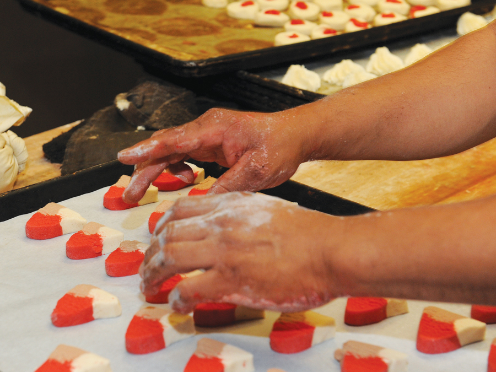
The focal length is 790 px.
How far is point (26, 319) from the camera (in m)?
0.549
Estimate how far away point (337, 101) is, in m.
0.626
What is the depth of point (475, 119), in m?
0.641
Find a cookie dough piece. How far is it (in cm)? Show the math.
Position in the image: (224, 314)
Endpoints: (193, 315), (264, 313)
Apparent span = √((264 − 193)² + (315 − 313)²) = 71 px
True span ≈ 5.0 cm
Depth = focal length × true span / apparent span = 790 × 5.0 / 71 = 55.6 cm
